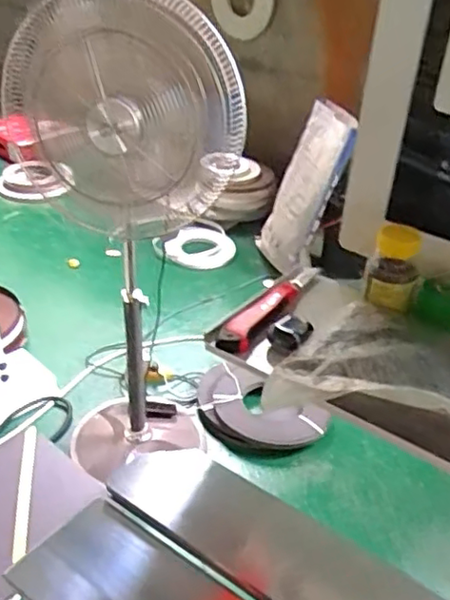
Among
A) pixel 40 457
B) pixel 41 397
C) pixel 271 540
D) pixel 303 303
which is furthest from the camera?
pixel 41 397

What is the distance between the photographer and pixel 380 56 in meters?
0.85

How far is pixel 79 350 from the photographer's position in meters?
2.31

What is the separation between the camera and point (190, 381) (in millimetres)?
2184

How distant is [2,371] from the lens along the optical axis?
2.06 meters

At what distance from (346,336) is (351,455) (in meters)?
1.27

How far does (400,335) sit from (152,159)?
82.0 centimetres

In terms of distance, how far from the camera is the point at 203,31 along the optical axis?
1285 millimetres

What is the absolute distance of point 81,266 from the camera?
8.913 feet

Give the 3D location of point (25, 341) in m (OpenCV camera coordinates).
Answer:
(-0.716, 0.153, 2.266)

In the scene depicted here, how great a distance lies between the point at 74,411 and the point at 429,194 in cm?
154.4

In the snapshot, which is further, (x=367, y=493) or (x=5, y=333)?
(x=5, y=333)

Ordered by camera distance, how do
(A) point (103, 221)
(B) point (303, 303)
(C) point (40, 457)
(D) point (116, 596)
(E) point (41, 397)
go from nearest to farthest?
(D) point (116, 596) < (B) point (303, 303) < (A) point (103, 221) < (C) point (40, 457) < (E) point (41, 397)

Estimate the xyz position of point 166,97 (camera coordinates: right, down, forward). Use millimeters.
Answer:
(-122, -409, 1369)

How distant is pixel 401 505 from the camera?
5.881 ft

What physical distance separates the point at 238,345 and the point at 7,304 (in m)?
1.77

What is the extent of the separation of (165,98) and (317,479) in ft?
3.83

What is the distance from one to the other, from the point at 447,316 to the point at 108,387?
1.56 meters

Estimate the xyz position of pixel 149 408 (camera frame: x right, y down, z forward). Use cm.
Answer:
(-24.7, 35.8, 205.7)

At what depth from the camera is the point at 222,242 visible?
2980mm

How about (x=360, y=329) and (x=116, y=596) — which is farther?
(x=360, y=329)

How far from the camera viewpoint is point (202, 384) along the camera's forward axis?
2.17 m

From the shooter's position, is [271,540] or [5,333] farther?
[5,333]
